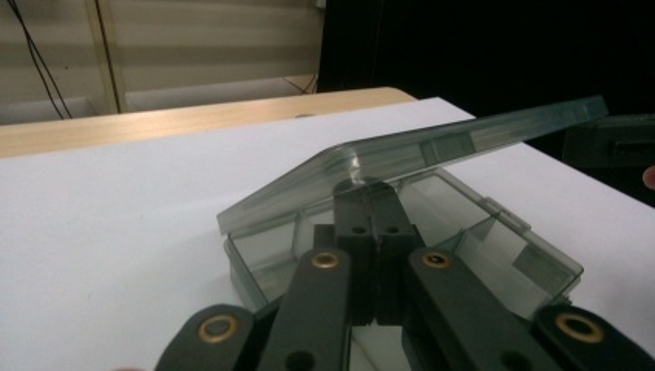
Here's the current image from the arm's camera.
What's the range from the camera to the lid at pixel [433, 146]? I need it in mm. 97 millimetres.
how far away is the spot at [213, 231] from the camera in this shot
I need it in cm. 24.6 centimetres.
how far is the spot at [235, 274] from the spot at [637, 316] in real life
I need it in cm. 29.9 centimetres.
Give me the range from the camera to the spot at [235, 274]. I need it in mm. 199 millimetres.
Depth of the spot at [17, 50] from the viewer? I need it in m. 1.043 metres.
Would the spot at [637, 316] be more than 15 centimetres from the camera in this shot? Yes.
